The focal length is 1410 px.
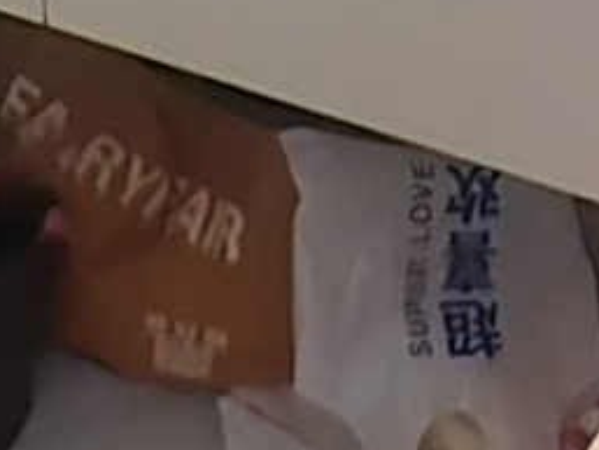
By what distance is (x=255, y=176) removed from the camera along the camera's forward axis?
124.3cm

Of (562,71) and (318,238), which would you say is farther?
(318,238)

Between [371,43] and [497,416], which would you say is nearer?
[371,43]

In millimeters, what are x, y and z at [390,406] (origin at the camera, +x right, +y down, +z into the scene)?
(80, 160, 1230)

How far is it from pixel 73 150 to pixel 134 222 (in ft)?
0.36

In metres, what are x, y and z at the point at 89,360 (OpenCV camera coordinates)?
(-0.211, 0.137, 1.427)

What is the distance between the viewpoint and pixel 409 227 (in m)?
1.22

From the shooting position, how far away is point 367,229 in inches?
47.82

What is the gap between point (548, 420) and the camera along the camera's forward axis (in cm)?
124.0

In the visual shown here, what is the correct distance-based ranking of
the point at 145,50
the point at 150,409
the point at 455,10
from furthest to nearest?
the point at 150,409
the point at 145,50
the point at 455,10

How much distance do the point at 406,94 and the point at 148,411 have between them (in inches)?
29.92

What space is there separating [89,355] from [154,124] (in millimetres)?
256

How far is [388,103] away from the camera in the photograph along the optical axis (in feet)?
2.43

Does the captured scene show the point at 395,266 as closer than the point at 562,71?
No

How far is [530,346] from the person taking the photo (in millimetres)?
1245

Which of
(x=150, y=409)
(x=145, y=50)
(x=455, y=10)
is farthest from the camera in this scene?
(x=150, y=409)

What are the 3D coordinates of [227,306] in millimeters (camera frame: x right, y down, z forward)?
(-67, 76, 1305)

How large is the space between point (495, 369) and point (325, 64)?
55.6 cm

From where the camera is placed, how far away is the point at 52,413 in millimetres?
1402

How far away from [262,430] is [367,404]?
0.536ft

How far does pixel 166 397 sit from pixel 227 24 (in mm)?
725

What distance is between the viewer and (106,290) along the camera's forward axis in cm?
135.0

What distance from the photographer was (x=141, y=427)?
4.619 feet
